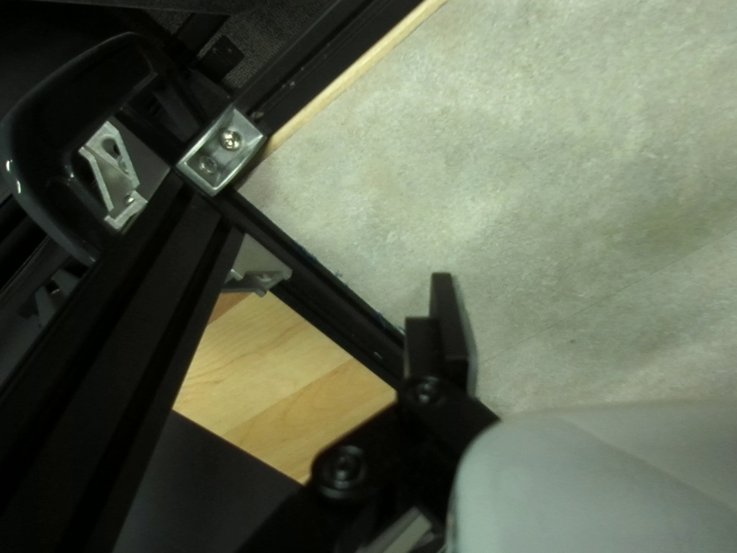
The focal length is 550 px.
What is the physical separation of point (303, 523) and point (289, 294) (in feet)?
0.59

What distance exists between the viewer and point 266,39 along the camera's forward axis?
1.07m

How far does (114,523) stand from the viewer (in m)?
0.14

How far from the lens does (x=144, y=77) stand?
325 millimetres

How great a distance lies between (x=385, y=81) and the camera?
0.22 metres

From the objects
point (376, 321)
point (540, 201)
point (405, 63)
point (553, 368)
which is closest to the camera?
point (405, 63)

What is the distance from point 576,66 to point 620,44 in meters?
0.02

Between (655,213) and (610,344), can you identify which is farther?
(610,344)

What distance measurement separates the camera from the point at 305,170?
0.24 meters

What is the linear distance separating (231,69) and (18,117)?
0.94 metres

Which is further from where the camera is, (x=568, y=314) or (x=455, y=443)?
(x=568, y=314)

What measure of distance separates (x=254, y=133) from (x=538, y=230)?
0.14 m

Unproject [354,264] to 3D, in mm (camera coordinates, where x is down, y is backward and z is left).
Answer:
(-6, -276, 7)

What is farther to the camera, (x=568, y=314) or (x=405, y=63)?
(x=568, y=314)

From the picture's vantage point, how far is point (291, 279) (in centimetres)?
26.0

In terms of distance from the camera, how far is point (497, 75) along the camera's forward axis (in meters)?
0.21

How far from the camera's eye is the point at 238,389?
0.34m

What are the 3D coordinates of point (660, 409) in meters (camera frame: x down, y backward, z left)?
(0.020, -0.080, -0.043)

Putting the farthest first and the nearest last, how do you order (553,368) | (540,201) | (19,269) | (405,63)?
(19,269) > (553,368) > (540,201) > (405,63)

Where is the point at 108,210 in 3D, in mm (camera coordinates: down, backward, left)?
(-25, -210, 98)

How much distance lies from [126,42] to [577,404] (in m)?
0.35

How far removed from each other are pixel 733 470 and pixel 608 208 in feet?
0.66

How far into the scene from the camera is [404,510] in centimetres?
10.5
